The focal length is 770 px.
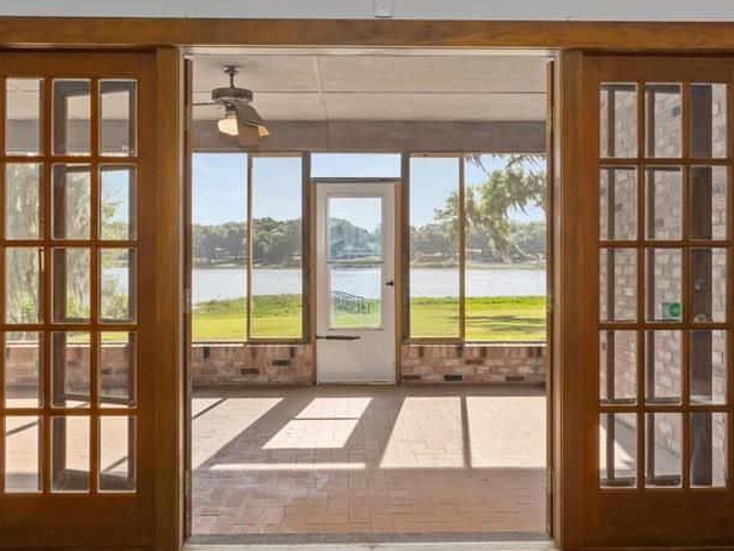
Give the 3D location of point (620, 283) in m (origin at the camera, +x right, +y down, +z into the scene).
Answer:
(1.03, 0.03, 3.16)

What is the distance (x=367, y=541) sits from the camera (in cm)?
328

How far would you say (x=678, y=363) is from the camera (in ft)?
10.5

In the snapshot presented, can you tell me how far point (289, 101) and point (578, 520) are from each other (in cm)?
469

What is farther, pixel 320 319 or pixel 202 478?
pixel 320 319

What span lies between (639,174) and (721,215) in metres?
0.38

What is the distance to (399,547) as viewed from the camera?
316 centimetres

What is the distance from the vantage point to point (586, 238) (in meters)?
3.14

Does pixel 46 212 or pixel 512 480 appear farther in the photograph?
pixel 512 480

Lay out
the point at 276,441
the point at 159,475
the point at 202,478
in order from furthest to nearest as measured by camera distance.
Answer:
1. the point at 276,441
2. the point at 202,478
3. the point at 159,475

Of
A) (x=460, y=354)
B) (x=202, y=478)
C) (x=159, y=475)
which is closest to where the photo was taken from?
(x=159, y=475)

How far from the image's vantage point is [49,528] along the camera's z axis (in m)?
3.05

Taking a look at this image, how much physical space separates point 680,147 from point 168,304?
2.15 meters

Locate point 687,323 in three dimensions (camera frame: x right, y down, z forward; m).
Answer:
(1.31, 0.20, 3.18)

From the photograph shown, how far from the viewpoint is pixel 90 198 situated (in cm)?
307

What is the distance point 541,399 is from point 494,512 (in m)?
3.28

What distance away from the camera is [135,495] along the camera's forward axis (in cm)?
307

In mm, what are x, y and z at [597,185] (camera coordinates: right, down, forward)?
(932, -365, 3146)

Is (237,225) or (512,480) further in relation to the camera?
(237,225)

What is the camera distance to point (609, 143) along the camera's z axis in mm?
3159

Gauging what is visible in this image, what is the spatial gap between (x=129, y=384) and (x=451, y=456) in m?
2.35

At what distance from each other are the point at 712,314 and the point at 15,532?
295 centimetres

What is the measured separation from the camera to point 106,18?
2996 millimetres
